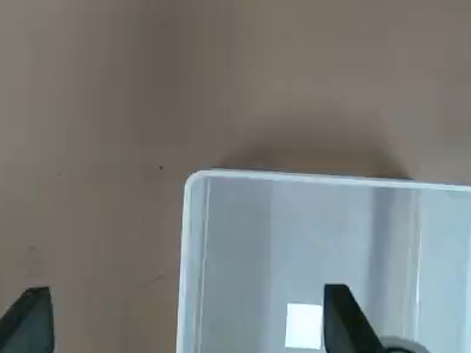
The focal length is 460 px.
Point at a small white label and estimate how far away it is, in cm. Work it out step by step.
Position in the image: (304, 316)
Edges: (303, 347), (305, 304)
Size in pixels = sqrt((305 - 303)**2 + (347 - 304)**2) = 43 px
Actual size ~ 4.4 cm
Distance from the camera = focal length * actual size / size in pixels = 460 * 4.4 / 43 = 47.1 cm
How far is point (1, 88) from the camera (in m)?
0.464
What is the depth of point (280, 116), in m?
0.459
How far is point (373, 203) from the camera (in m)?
0.458
